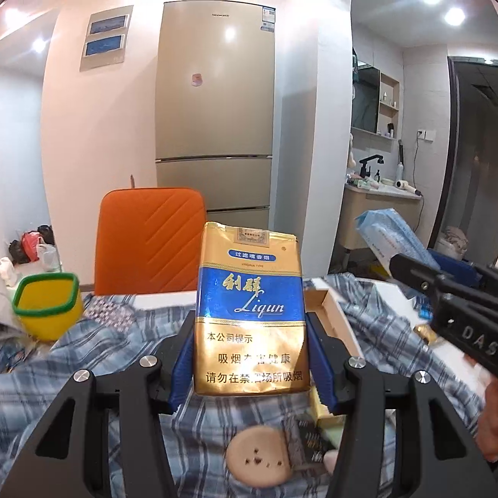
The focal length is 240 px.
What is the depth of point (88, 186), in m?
1.240
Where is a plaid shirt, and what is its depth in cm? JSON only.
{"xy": [213, 419], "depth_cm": 24.3}
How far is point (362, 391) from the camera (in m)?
0.061
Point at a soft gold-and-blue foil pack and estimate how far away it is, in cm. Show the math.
Location: (249, 310)
Edges: (196, 308), (303, 308)
Size in the image = 303 - 196 = 107 px
Real size: about 5.1 cm
Distance = focal length * real size / size in the image = 240 * 5.1 / 107 = 11.4 cm
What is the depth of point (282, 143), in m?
1.426
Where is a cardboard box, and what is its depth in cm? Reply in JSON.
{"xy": [320, 301], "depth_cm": 43.9}
